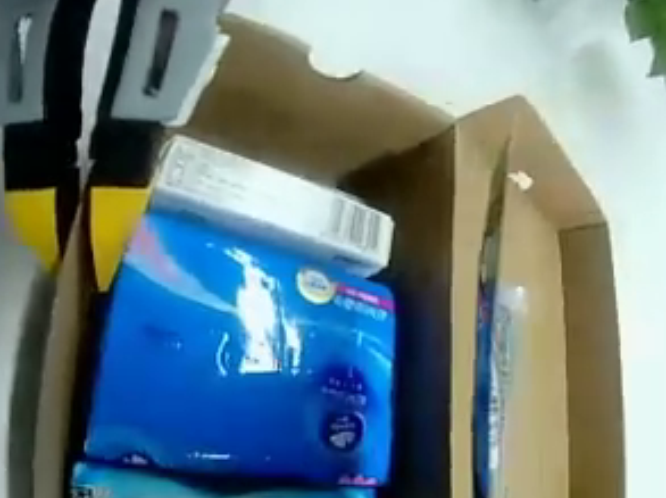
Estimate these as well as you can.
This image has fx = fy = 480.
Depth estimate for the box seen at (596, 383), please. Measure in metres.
0.277 m
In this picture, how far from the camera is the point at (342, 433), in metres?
0.192 m
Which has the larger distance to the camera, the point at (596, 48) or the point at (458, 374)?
the point at (596, 48)
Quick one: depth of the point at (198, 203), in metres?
0.196 m
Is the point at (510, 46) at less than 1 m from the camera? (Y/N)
Y
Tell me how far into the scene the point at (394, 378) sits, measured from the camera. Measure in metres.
0.216 m
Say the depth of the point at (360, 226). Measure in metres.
0.232 m
